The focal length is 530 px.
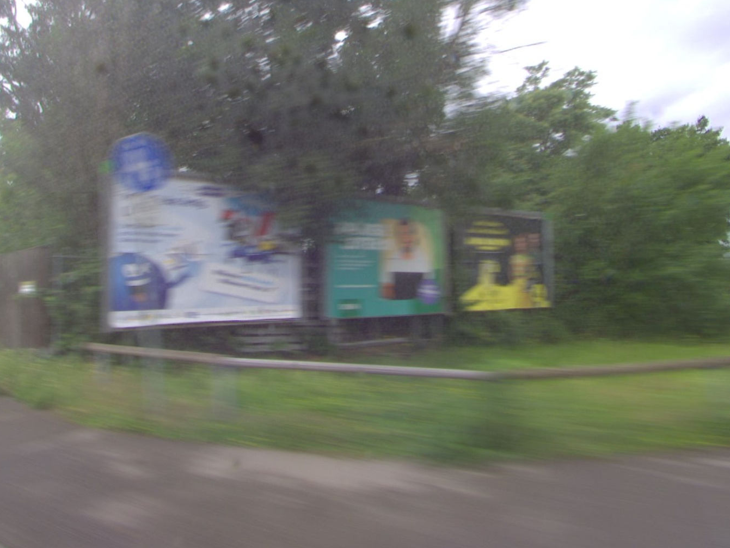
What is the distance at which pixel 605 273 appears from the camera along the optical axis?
1580cm

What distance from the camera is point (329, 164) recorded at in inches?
391

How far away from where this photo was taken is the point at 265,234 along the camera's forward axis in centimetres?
1020

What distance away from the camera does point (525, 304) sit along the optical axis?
1551 centimetres

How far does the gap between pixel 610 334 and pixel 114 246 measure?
1286 centimetres

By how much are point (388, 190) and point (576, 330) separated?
6.82 metres

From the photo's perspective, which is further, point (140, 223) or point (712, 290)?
point (712, 290)

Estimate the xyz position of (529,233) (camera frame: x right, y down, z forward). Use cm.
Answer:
(463, -109, 1564)

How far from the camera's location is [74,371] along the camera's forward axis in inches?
264

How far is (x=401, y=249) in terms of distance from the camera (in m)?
12.6

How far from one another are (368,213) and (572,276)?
836 centimetres

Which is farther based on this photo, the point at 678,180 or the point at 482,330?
the point at 678,180

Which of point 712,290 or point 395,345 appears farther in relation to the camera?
point 712,290

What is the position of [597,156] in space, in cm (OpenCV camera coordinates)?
(699, -343, 1689)

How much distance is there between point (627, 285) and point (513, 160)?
45.7 feet

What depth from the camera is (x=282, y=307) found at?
34.2 feet

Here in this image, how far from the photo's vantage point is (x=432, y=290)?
43.3 ft

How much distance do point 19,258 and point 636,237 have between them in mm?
17481

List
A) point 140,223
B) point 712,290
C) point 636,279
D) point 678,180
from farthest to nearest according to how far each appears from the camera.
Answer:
1. point 678,180
2. point 712,290
3. point 636,279
4. point 140,223

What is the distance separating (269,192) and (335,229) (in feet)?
5.36

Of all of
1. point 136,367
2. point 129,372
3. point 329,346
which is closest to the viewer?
point 129,372

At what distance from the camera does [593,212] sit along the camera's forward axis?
1664cm

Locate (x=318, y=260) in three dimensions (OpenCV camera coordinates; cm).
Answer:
(-114, -33, 1293)
